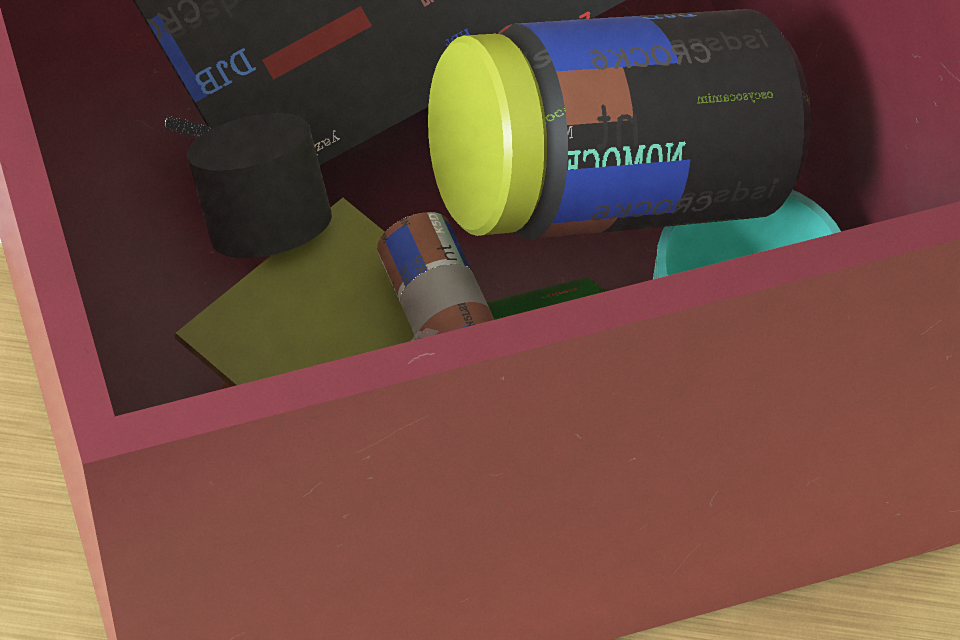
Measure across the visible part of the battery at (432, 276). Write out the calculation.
Physical size ≈ 2.5 cm
Endpoints: (396, 292), (467, 261)
Size in pixels = √((467 - 396)² + (292 - 261)²) = 77 px
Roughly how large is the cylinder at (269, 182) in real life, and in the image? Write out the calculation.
Physical size ≈ 4.1 cm
Endpoints: (200, 202), (319, 169)
Size in pixels = √((319 - 200)² + (202 - 169)²) = 123 px
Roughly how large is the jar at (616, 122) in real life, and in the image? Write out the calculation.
Physical size ≈ 12.5 cm
Endpoints: (429, 140), (809, 105)
Size in pixels = √((809 - 429)² + (140 - 105)²) = 382 px
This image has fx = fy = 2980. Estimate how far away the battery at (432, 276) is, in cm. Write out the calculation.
Depth = focal length · physical size / size in pixels = 2980 · 2.5 / 77 = 96.8 cm
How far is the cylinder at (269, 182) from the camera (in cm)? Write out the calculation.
Depth = focal length · physical size / size in pixels = 2980 · 4.1 / 123 = 99.3 cm
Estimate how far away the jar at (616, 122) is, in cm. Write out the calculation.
Depth = focal length · physical size / size in pixels = 2980 · 12.5 / 382 = 97.5 cm
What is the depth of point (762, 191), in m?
0.977
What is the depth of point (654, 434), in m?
0.900
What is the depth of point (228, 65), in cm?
105.9
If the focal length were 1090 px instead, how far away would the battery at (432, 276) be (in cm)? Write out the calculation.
Depth = focal length · physical size / size in pixels = 1090 · 2.5 / 77 = 35.4 cm
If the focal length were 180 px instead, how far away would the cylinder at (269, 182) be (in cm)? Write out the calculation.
Depth = focal length · physical size / size in pixels = 180 · 4.1 / 123 = 6.0 cm
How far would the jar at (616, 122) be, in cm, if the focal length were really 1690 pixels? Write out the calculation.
Depth = focal length · physical size / size in pixels = 1690 · 12.5 / 382 = 55.3 cm
